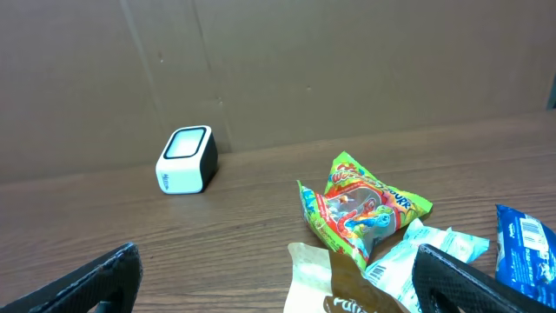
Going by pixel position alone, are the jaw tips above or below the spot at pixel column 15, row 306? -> above
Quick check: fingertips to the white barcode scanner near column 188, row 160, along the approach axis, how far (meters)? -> 0.383 meters
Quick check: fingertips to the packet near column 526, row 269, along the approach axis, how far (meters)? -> 0.108 meters
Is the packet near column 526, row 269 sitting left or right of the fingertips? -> right
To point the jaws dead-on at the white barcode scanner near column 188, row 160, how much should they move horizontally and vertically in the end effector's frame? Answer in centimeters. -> left: 15.9 centimeters, then down: 14.7 centimeters
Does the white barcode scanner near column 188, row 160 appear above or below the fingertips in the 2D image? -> above
